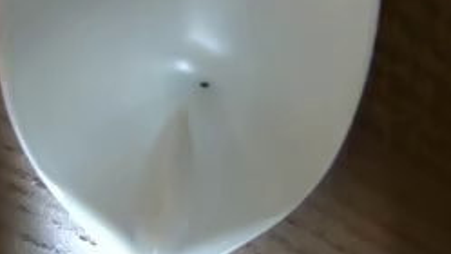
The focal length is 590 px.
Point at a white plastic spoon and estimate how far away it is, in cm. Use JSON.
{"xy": [189, 24], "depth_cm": 6.9}
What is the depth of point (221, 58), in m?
0.072
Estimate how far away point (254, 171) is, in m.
0.079
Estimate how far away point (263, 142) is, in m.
0.077
